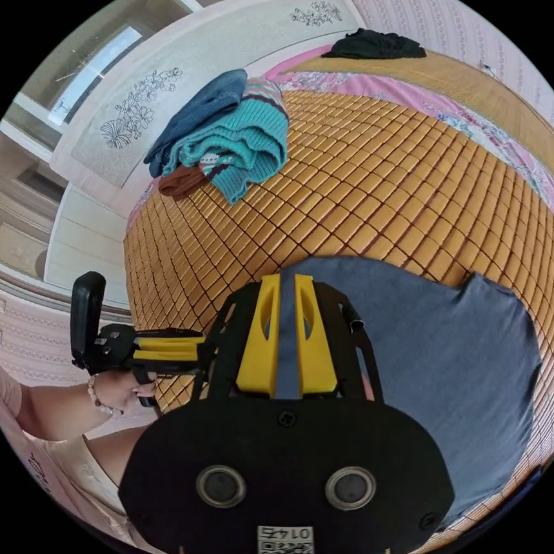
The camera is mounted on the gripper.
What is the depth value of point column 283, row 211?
254 millimeters
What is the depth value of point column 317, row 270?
208 millimeters
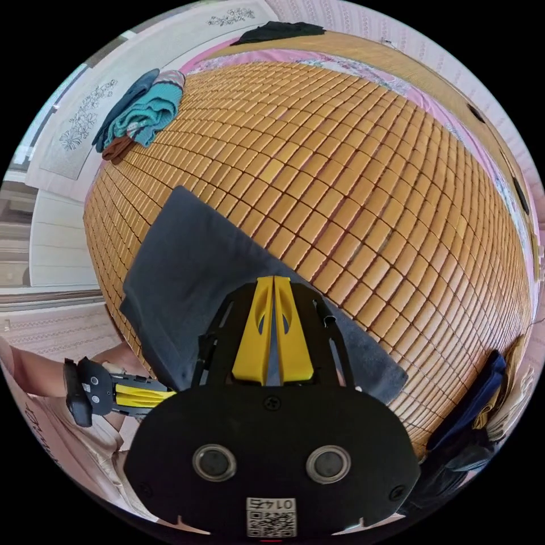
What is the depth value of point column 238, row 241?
187 millimeters
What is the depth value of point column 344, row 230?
163 millimeters
